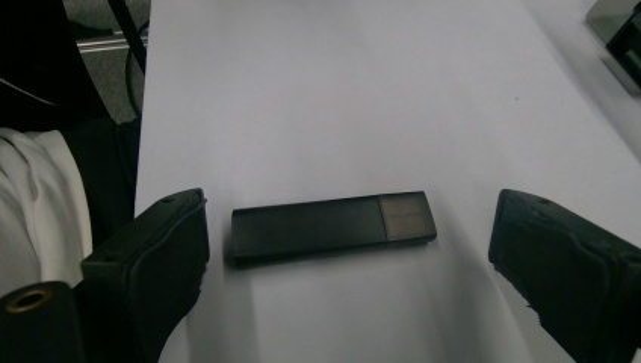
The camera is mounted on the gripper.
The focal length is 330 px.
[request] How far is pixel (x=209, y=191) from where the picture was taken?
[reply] 0.113 metres
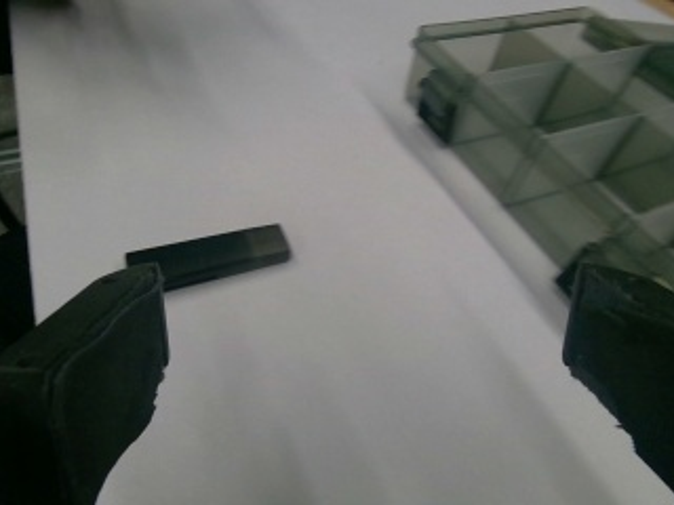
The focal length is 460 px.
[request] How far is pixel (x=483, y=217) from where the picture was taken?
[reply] 0.219 metres
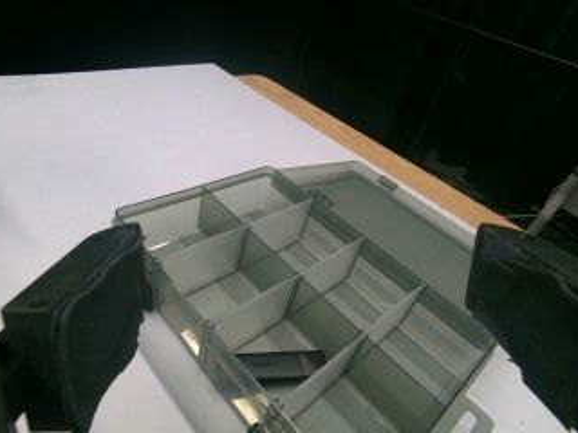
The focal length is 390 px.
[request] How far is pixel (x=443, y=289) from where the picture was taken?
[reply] 0.311 metres
